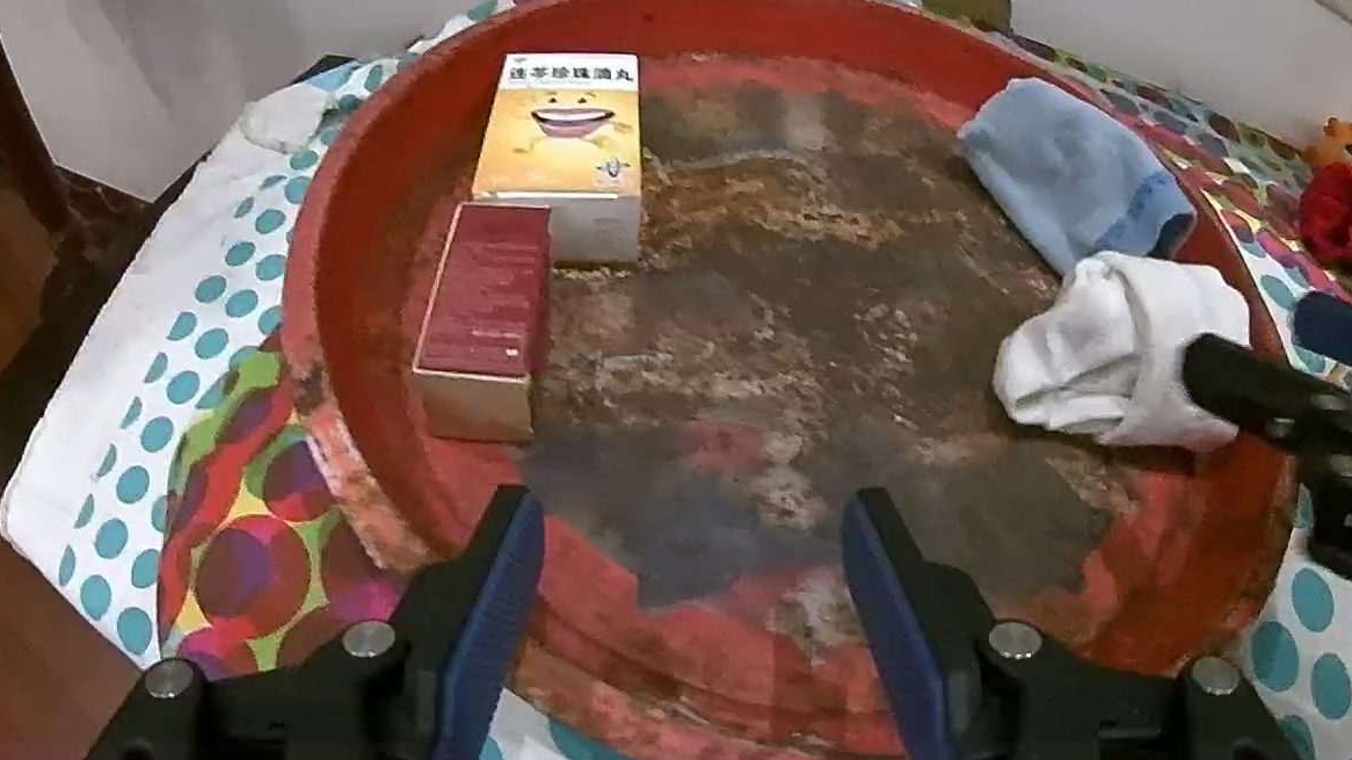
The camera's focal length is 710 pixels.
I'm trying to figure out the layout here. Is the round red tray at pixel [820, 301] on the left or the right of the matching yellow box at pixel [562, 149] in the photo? right
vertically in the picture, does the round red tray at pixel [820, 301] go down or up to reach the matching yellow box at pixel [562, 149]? up
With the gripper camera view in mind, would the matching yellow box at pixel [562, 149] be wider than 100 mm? no
